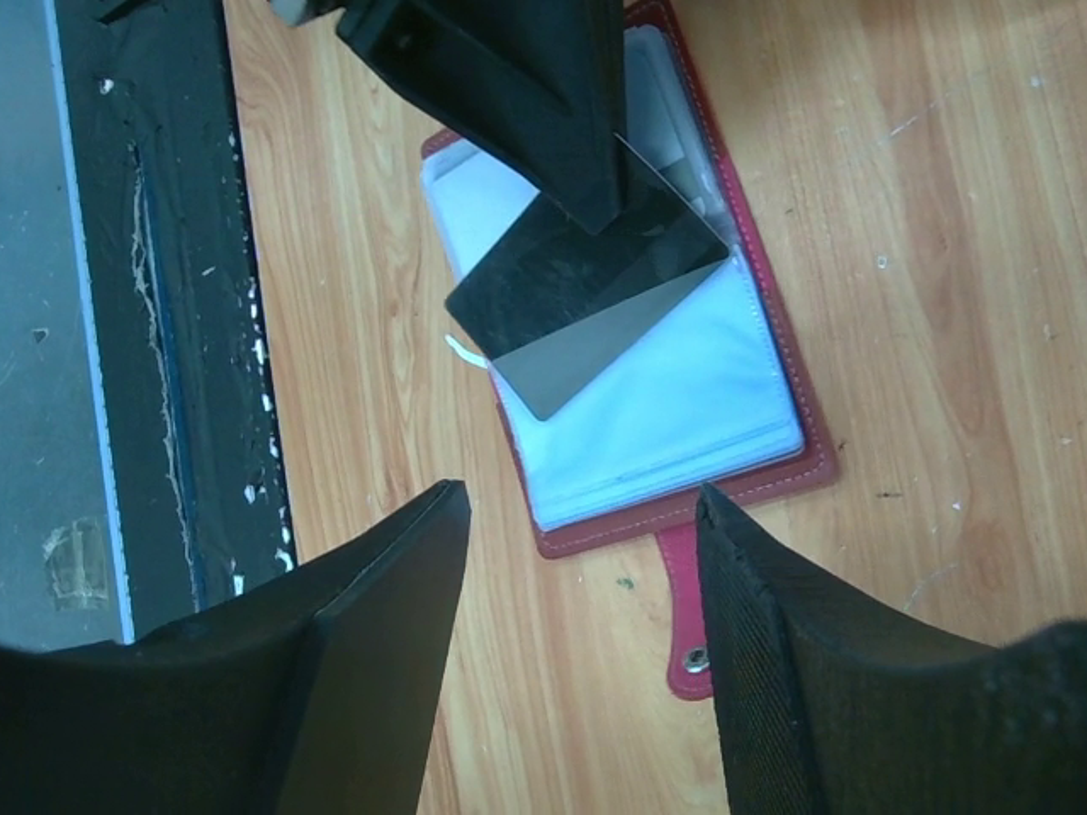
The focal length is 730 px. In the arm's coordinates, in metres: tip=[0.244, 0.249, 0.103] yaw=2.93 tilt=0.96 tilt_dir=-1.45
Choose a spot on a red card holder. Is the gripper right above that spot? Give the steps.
Red card holder: pixel (661, 518)
Where the gripper would land: (696, 472)
Gap right in the picture ≈ -0.013 m
Gap up in the picture ≈ -0.015 m
Picture right, in the arm's axes = (cos(yaw), sin(yaw)) = (cos(2.93), sin(2.93)) = (-0.978, 0.210)
Picture up, in the arm's axes = (-sin(yaw), cos(yaw)) = (-0.210, -0.978)
Move = gap right · picture right + gap up · picture up = -0.013 · (-0.978, 0.210) + (-0.015) · (-0.210, -0.978) = (0.016, 0.012) m
Target = tip + move = (0.244, 0.249) + (0.016, 0.012) = (0.260, 0.261) m
Distance to move = √(0.016² + 0.012²) = 0.02000 m
Lined up (within 0.02 m)? 0.02000 ≥ 0.02, so no
